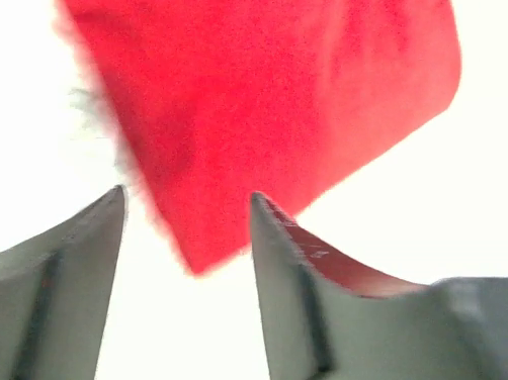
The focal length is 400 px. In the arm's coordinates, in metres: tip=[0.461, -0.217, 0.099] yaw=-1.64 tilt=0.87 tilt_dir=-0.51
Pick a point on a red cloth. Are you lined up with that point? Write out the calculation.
Red cloth: pixel (271, 43)
Going straight down, the gripper lands at: (125, 166)
Offset right in the image: about 0.089 m
Offset up in the image: about 0.073 m
Image right, in the arm's axes = (cos(yaw), sin(yaw)) = (cos(-1.64), sin(-1.64)) = (-0.069, -0.998)
Image up, in the arm's axes = (-sin(yaw), cos(yaw)) = (0.998, -0.069)
Move = offset right * image right + offset up * image up = 0.089 * (-0.069, -0.998) + 0.073 * (0.998, -0.069) = (0.067, -0.094) m
New position = tip + move = (0.461, -0.217) + (0.067, -0.094) = (0.528, -0.311) m
Length of the move = sqrt(0.067^2 + (-0.094)^2) = 0.115 m
Lined up (within 0.02 m)? 0.115 >= 0.02, so no
